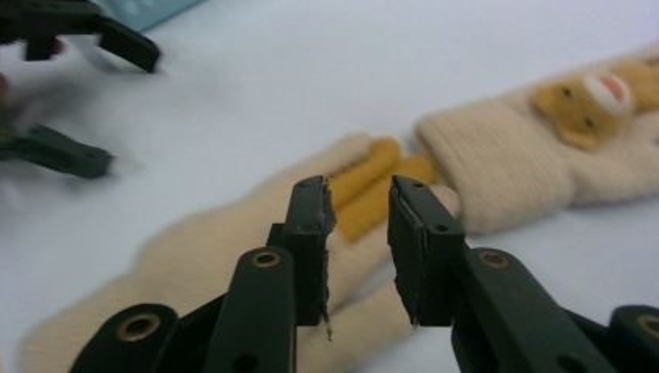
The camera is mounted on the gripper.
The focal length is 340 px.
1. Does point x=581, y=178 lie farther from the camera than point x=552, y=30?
No.
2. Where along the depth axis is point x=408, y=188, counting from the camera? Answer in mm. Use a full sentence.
Point x=408, y=188 lies at roughly 93 millimetres from the camera.
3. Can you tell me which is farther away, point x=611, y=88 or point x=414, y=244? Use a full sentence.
Between point x=611, y=88 and point x=414, y=244, the one lying at greater depth is point x=611, y=88.
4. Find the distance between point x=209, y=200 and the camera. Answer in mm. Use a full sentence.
Point x=209, y=200 is at a depth of 192 millimetres.
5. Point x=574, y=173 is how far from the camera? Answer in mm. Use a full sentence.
The estimated depth of point x=574, y=173 from the camera is 159 millimetres.
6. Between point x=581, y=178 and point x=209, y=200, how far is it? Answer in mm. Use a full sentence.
The straight-line distance between point x=209, y=200 and point x=581, y=178 is 188 millimetres.
